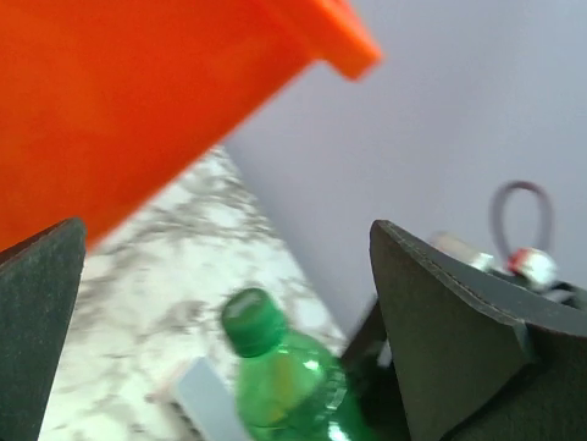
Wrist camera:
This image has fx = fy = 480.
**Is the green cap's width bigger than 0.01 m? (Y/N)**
Y.

